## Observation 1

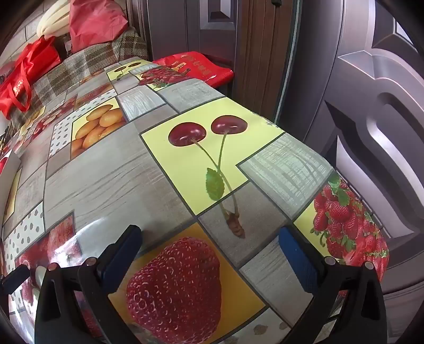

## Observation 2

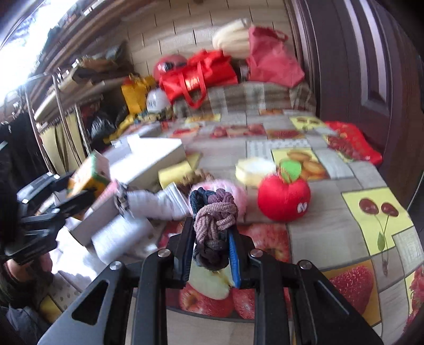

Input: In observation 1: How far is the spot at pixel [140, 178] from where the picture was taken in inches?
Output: 5.3 in.
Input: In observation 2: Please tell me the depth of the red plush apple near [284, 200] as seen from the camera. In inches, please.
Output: 6.5 in.
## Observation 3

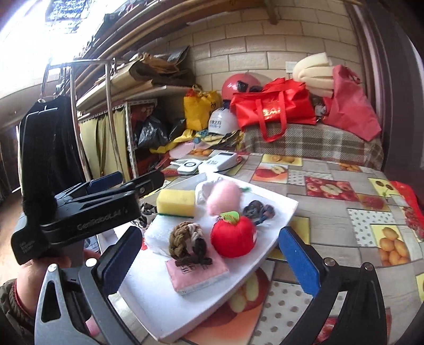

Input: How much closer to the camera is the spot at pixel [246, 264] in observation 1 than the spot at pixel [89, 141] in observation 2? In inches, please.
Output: 33.8 in.
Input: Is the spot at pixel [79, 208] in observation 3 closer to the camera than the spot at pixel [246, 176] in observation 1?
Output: Yes.
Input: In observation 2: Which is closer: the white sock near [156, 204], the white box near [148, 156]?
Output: The white sock.
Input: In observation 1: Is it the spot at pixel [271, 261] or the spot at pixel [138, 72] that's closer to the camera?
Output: The spot at pixel [271, 261].
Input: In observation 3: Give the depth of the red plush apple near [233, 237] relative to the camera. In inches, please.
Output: 7.9 in.
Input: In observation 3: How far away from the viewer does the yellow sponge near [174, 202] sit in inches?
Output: 9.3 in.
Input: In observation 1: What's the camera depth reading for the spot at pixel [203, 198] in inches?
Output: 4.8 in.
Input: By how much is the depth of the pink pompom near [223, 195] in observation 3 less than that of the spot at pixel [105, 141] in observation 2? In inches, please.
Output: 30.8 in.
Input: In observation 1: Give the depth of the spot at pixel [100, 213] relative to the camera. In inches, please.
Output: 4.5 in.
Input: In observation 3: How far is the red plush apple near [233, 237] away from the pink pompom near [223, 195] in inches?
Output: 4.5 in.
